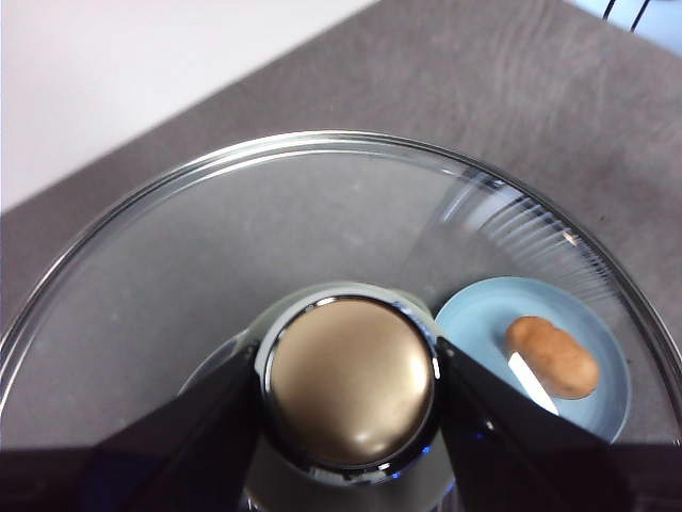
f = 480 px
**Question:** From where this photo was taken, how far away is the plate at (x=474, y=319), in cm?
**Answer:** 53.6cm.

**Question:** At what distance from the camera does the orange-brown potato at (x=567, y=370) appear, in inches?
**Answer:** 17.8in.

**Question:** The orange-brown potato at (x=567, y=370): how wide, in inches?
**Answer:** 2.0in.

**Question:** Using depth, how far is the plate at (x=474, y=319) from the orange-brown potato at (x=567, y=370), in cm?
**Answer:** 11.2cm.

